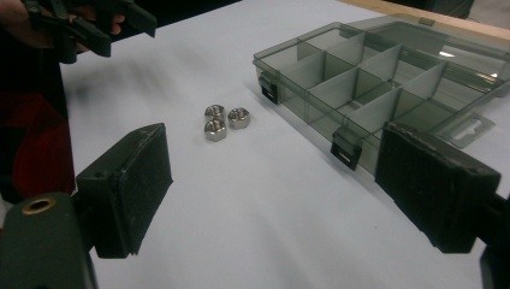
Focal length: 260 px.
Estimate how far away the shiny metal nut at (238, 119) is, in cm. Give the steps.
Real size ≈ 2.2 cm
Edge pixels: (238, 108), (238, 128)
Size in the image = 128 − 108 = 20 px
Distance from the camera = focal length × real size ÷ size in the image = 260 × 2.2 ÷ 20 = 28.6 cm
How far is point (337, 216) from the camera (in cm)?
19.0
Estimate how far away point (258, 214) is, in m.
0.201
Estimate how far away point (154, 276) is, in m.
0.178
